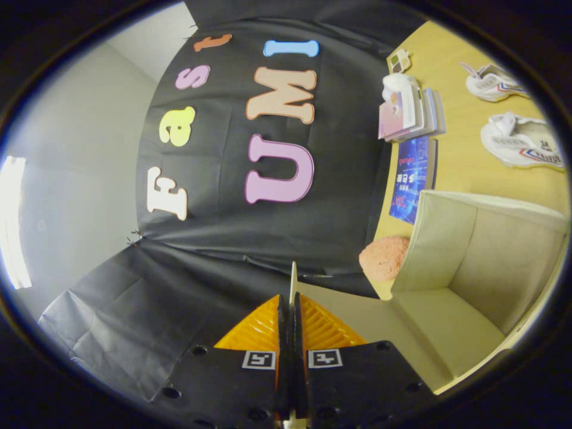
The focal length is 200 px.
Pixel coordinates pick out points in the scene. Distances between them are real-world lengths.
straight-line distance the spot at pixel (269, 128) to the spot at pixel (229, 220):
519 mm.
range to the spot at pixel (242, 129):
801 mm.
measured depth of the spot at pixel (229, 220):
914 mm.
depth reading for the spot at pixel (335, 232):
861 mm.
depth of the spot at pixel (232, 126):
801 mm.
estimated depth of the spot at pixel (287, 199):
856 mm.
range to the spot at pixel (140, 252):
906 mm.
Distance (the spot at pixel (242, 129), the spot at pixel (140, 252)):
963 mm.
